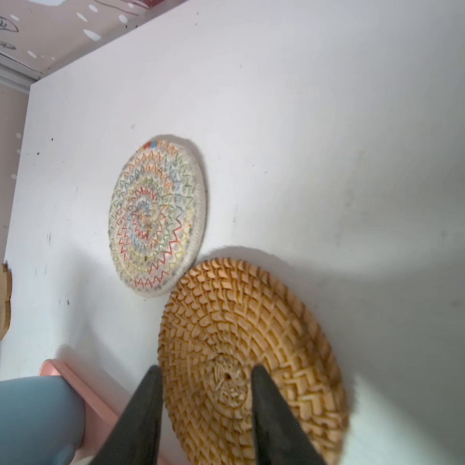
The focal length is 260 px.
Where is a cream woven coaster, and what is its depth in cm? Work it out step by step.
Location: (157, 217)
Endpoints: (148, 297), (165, 137)
Span in pixels = sqrt((165 - 148)^2 + (297 - 137)^2) = 161 px
Real span: about 10.3 cm
Distance from the camera = focal length * real span / span in pixels = 260 * 10.3 / 161 = 16.6 cm
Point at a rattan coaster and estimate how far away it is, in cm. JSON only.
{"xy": [254, 353], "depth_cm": 12.3}
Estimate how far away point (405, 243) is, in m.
0.088
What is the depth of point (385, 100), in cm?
9.6
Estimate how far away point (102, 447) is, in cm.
6.1
